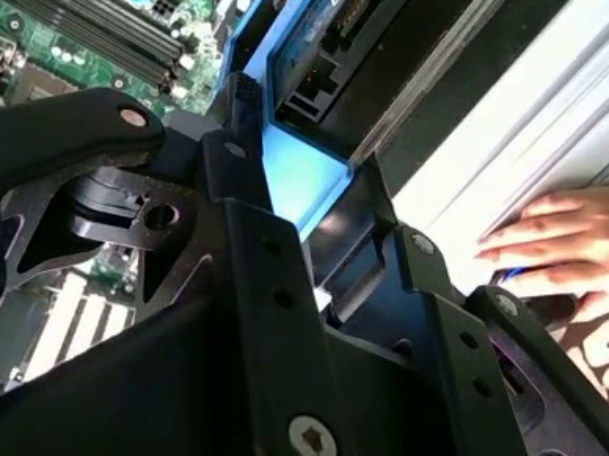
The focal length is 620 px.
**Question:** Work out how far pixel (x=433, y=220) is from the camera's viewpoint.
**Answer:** 0.490 meters.

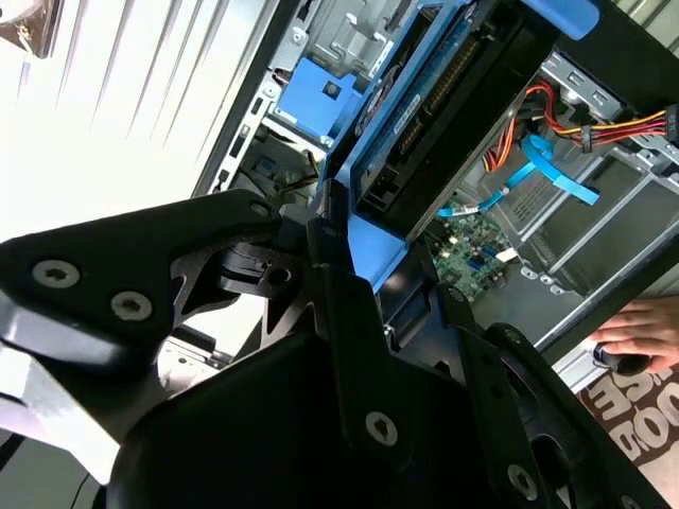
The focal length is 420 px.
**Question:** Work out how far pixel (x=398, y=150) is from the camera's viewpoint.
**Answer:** 0.137 meters.

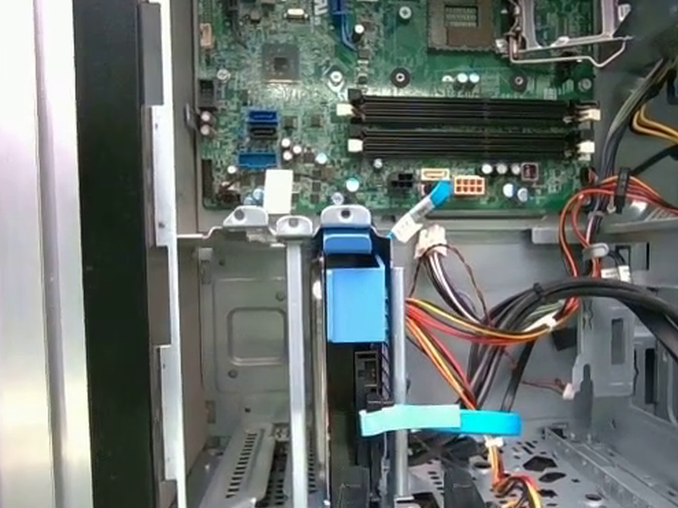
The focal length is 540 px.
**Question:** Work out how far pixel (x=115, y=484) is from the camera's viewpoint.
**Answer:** 0.171 meters.

